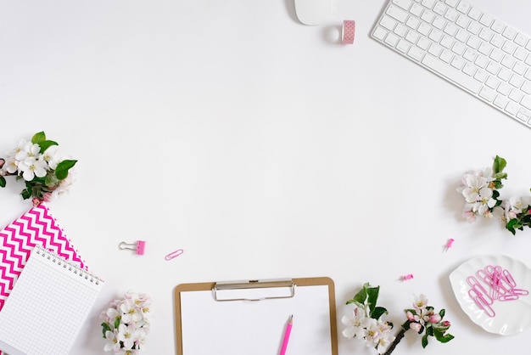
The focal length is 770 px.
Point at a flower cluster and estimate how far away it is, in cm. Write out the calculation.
Location: (427, 321)
Edge pixels: (410, 308), (449, 340)
Apparent size = √((449 − 410)² + (340 − 308)²) = 50 px
True size ≈ 7.2 cm
Distance from the camera = focal length × true size / apparent size = 770 × 7.2 / 50 = 110.9 cm
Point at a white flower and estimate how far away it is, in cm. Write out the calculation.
Location: (354, 324)
Edge pixels: (349, 337), (360, 307)
Apparent size = √((360 − 349)² + (337 − 307)²) = 32 px
True size ≈ 4.5 cm
Distance from the camera = focal length × true size / apparent size = 770 × 4.5 / 32 = 108.3 cm
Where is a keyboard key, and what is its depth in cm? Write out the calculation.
Location: (451, 74)
Edge pixels: (423, 59), (478, 89)
Apparent size = √((478 − 423)² + (89 − 59)²) = 63 px
True size ≈ 9.3 cm
Distance from the camera = focal length × true size / apparent size = 770 × 9.3 / 63 = 113.7 cm
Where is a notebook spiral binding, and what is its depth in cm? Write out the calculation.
Location: (67, 264)
Edge pixels: (35, 247), (99, 282)
Apparent size = √((99 − 35)² + (282 − 247)²) = 73 px
True size ≈ 10.5 cm
Distance from the camera = focal length × true size / apparent size = 770 × 10.5 / 73 = 110.8 cm
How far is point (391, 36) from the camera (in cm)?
114.0
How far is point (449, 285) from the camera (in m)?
1.136
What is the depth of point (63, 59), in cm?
113.5
